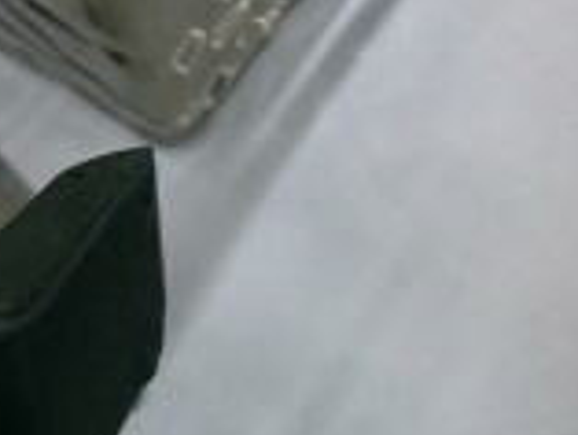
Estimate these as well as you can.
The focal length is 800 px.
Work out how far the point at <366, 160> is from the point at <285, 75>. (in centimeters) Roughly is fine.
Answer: Roughly 3 cm in a straight line.
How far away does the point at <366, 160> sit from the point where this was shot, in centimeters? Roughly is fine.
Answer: Roughly 21 cm.
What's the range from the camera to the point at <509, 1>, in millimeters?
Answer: Somewhere near 218 mm.
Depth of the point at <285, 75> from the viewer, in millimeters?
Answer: Maybe 213 mm.
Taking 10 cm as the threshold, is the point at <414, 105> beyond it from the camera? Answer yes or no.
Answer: Yes
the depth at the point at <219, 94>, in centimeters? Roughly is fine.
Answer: The depth is 20 cm.
